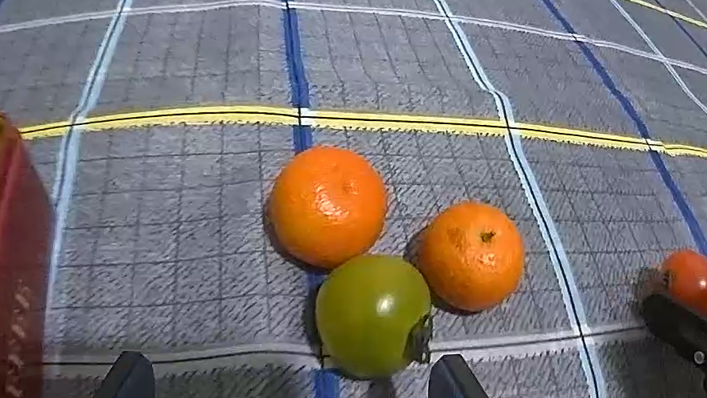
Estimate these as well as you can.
Operator: If the green fruit @ <373, 308> should be pushed toward the small red tomato @ <691, 275>, do the fingers go on its left or right side in the camera image?
Robot: left
Operator: In a mirrored copy of the camera image, which side of the green fruit @ <373, 308> would the small red tomato @ <691, 275> appear on: left or right?
Robot: left
